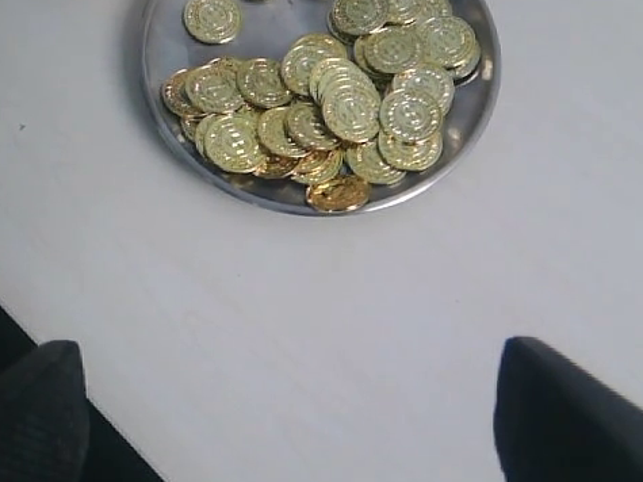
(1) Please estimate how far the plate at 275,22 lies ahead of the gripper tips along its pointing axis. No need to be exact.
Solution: 13 inches.
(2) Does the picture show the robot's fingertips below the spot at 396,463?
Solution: No.
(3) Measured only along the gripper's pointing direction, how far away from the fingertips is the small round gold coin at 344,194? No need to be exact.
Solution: 9 inches.
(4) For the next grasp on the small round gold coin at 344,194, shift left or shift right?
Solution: Right.
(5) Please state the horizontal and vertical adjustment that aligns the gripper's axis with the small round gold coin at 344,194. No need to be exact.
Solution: Right by 1 inch, then down by 2 inches.
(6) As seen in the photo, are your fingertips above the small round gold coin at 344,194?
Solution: No.
